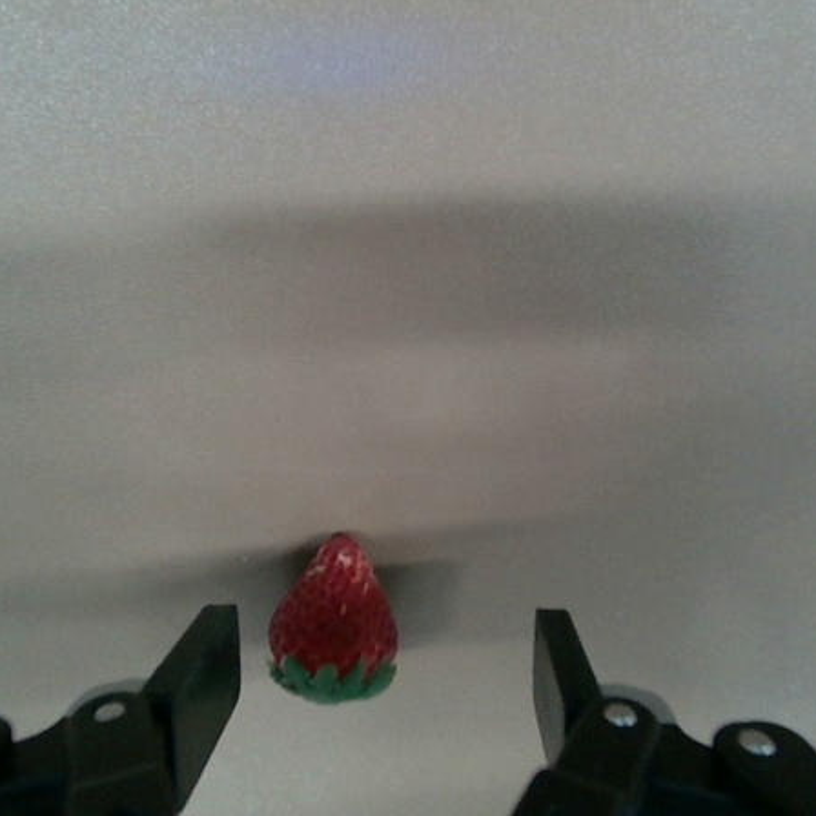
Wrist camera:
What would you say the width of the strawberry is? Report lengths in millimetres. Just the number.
28
